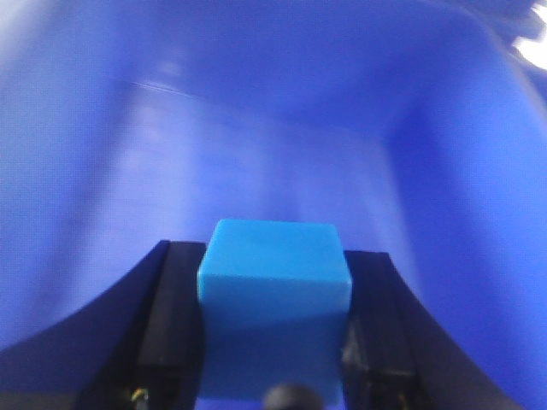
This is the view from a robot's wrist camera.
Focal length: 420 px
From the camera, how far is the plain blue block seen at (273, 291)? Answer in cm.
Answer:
I'd say 9.2 cm.
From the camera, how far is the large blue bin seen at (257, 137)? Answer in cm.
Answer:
I'd say 44.2 cm.
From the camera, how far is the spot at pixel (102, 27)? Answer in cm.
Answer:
I'd say 35.2 cm.
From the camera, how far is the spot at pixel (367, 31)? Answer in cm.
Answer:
I'd say 39.3 cm.
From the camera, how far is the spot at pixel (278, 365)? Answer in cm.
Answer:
I'd say 10.0 cm.
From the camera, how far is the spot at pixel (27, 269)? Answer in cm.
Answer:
I'd say 27.6 cm.
